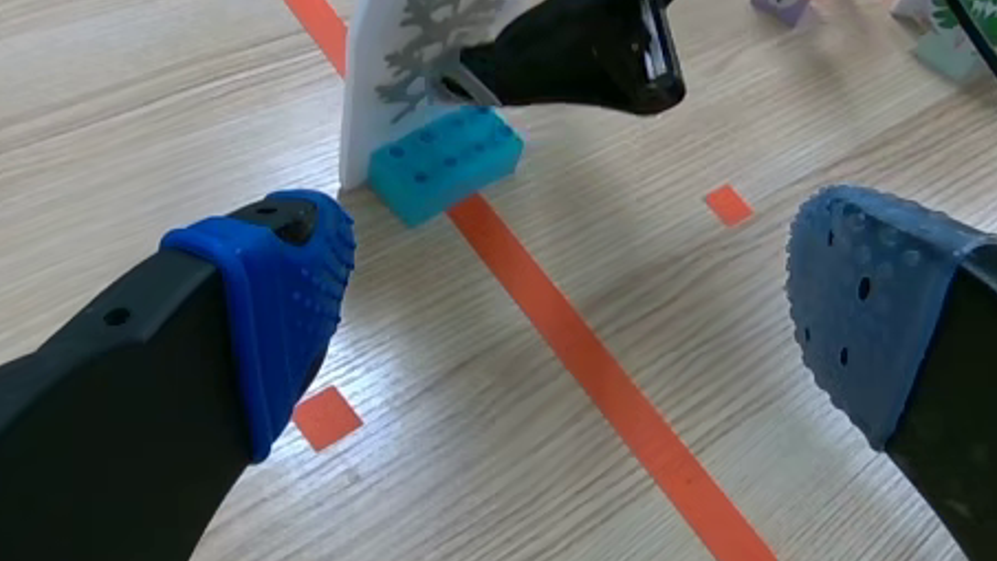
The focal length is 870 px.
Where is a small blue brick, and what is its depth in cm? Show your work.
Location: (467, 148)
Edge pixels: (380, 197), (507, 126)
Size in pixels = sqrt((507 - 380)^2 + (197 - 126)^2) = 145 px
Actual size ≈ 6.7 cm
Distance from the camera = focal length * actual size / size in pixels = 870 * 6.7 / 145 = 40.2 cm
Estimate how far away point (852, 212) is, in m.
0.113
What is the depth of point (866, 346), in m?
0.111
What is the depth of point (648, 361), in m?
0.359
